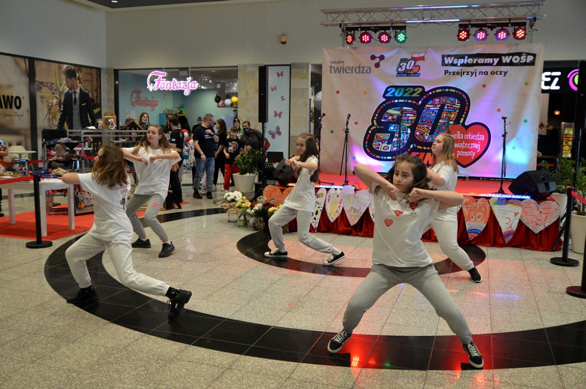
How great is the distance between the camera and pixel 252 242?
7.10m

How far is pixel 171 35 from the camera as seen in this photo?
15641 millimetres

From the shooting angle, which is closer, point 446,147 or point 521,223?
point 446,147

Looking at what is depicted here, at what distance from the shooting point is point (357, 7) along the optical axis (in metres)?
13.4

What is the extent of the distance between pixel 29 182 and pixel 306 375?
6.10m

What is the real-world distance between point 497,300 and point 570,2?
993 cm

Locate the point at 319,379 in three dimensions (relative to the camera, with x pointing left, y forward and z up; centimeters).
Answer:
(-16, 326, -117)

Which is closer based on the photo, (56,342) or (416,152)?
(56,342)

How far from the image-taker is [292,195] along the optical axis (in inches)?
227

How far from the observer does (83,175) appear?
4141 millimetres

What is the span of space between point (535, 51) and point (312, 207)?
703 cm

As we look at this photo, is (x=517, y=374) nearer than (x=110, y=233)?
Yes

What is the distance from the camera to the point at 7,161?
488 inches

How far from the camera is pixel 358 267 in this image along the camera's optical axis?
598cm

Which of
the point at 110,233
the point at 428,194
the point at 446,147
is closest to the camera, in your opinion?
the point at 428,194

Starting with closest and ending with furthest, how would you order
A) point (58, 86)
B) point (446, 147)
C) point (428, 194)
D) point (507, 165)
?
point (428, 194) → point (446, 147) → point (507, 165) → point (58, 86)

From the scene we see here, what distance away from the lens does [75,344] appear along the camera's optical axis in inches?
146

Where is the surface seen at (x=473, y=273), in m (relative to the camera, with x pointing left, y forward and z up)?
(-1.90, 5.42, -0.83)

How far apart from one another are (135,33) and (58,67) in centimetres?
259

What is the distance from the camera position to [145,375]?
3262 mm

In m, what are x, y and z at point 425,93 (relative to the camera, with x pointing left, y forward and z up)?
(-2.83, 11.00, 2.16)

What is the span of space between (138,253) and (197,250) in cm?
73

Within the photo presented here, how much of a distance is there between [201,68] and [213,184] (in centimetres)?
459
